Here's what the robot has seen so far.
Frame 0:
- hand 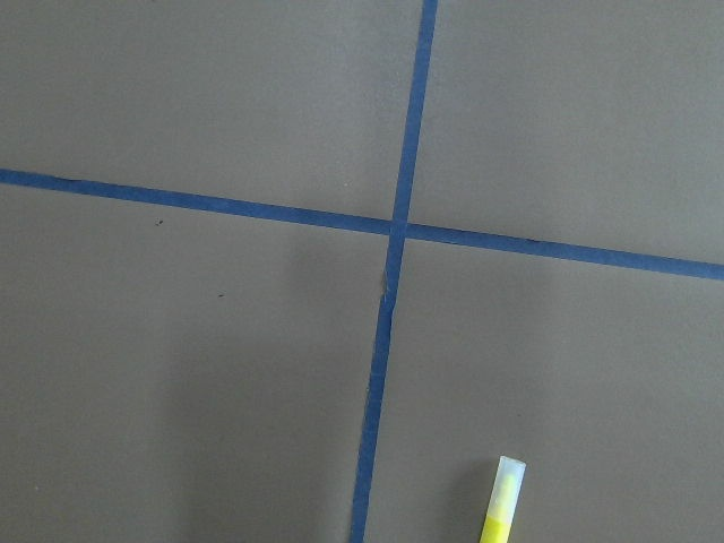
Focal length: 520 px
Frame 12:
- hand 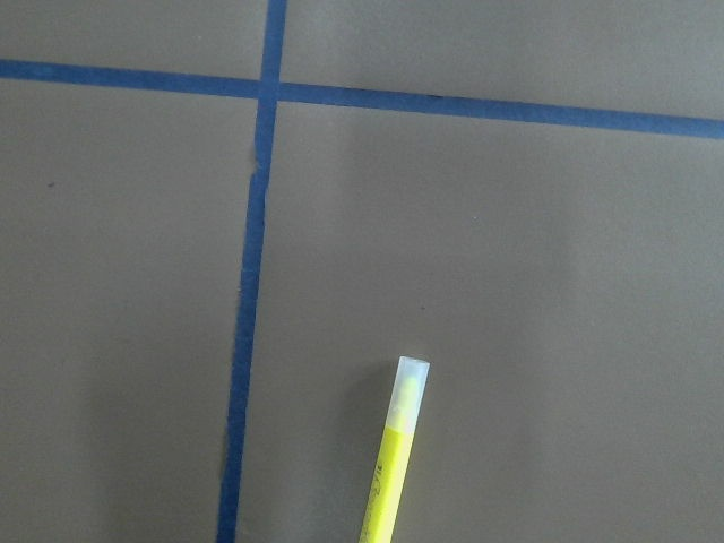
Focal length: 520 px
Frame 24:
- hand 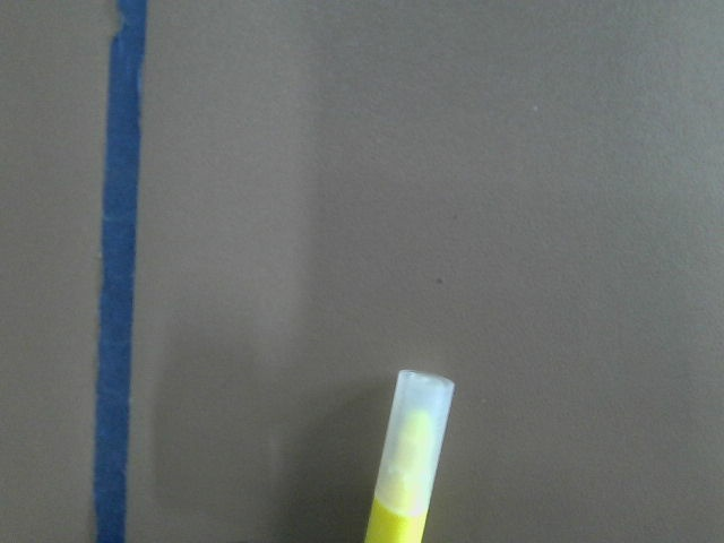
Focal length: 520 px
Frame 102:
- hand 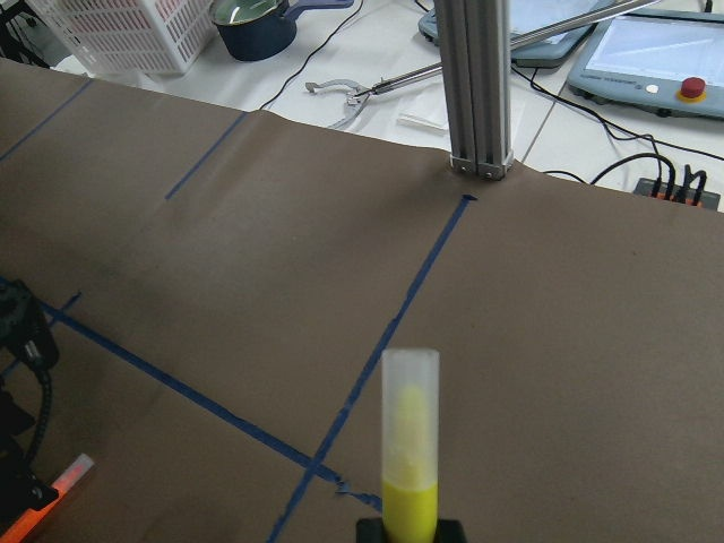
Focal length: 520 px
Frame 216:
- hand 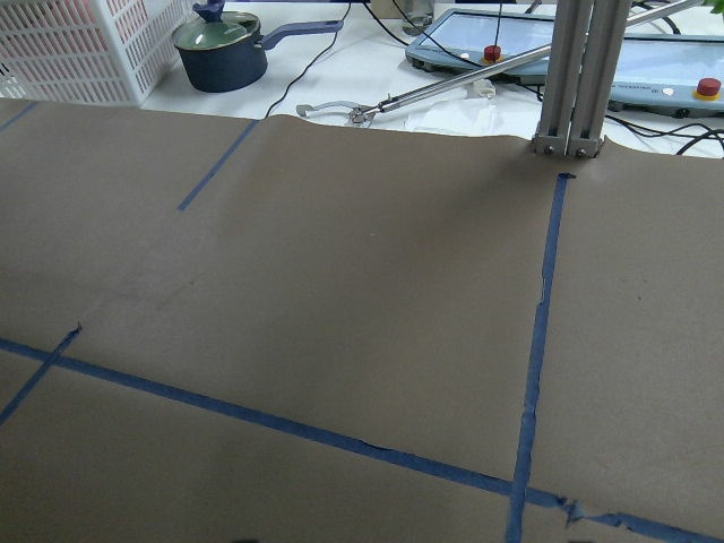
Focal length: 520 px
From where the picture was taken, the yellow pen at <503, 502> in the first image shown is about 0.315 m away.
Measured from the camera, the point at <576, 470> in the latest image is 0.344 m away.
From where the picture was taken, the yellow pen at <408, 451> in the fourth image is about 0.133 m away.
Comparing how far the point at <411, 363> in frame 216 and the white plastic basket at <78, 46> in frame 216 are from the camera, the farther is the white plastic basket at <78, 46> in frame 216.
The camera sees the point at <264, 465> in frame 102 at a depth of 0.478 m.
